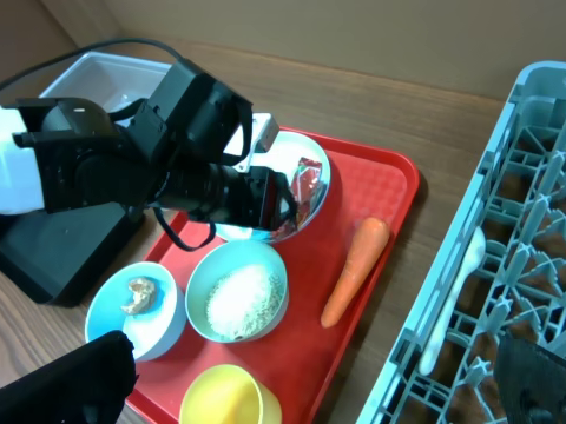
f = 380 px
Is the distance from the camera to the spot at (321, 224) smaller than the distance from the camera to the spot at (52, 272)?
yes
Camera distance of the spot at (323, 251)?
46.1 cm
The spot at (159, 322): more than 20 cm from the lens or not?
yes
